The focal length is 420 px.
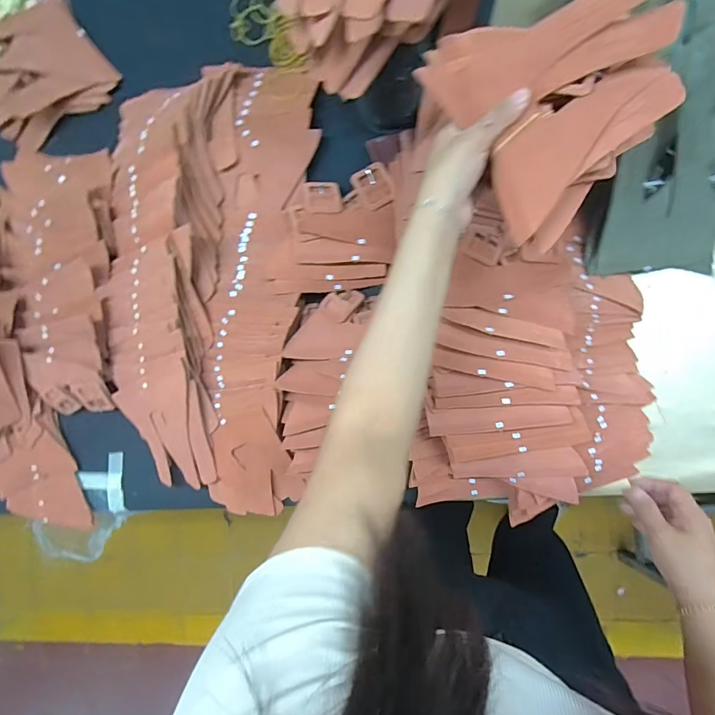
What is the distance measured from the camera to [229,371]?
0.553 meters

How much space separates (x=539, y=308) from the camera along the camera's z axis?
47.6 centimetres

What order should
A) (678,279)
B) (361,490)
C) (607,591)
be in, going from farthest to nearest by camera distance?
(607,591)
(678,279)
(361,490)

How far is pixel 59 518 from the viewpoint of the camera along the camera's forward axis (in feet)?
2.111

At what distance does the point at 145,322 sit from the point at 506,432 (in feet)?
1.596

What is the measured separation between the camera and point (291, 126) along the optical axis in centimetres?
57.5

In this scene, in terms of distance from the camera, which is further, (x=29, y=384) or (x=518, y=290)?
(x=29, y=384)

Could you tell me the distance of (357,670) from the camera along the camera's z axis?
165 mm

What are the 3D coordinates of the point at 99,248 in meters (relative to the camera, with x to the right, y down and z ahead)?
(-0.361, -0.149, 0.598)

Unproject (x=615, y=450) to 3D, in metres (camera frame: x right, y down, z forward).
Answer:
(0.330, 0.120, 0.533)

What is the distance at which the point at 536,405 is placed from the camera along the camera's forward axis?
46.7 cm

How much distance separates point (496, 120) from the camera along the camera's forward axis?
36.9 centimetres

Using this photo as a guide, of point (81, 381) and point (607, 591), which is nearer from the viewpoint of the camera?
point (81, 381)

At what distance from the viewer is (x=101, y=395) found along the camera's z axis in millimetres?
601

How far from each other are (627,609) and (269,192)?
1.430 metres

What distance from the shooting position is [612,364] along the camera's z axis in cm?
53.4

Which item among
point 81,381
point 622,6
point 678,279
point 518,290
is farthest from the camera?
point 81,381

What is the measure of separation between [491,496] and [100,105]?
0.801 metres

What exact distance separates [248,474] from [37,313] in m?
0.376

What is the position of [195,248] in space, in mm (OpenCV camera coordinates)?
(-210, -139, 557)

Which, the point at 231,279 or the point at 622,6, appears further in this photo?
the point at 231,279

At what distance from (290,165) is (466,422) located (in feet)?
1.319

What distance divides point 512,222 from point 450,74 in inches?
5.64
